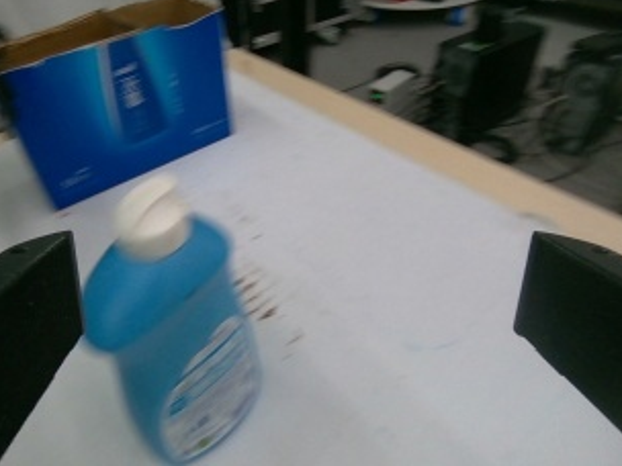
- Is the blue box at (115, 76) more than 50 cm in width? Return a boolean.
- false
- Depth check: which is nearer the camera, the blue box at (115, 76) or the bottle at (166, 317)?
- The bottle is in front.
